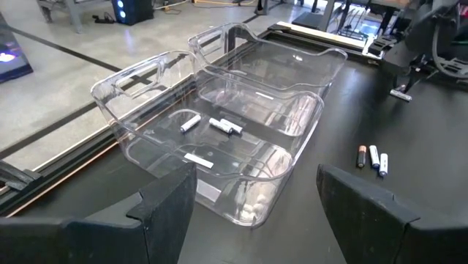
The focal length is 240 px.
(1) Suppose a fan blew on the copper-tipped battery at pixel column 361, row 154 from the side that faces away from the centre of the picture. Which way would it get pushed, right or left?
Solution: Left.
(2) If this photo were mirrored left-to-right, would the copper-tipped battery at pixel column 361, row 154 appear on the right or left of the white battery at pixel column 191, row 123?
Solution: Left.
